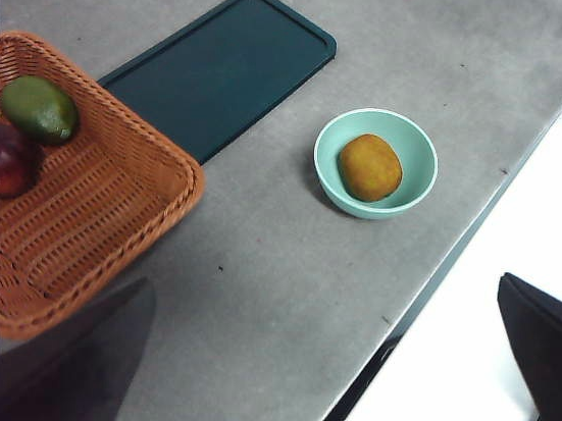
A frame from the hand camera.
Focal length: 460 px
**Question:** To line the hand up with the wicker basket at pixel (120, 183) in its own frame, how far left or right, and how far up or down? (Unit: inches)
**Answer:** 8.1 in left, then 3.7 in down

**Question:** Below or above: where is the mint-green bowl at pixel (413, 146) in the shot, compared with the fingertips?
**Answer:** above

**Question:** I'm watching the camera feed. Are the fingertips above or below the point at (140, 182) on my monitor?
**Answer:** below

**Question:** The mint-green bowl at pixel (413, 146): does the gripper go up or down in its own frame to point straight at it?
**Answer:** down

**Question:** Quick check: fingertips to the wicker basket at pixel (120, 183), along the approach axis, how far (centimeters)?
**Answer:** ~31.9 cm

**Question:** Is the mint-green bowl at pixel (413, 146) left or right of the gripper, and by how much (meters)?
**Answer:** 0.085 m right

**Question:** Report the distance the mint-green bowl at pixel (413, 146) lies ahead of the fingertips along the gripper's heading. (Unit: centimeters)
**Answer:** ~34.9 cm

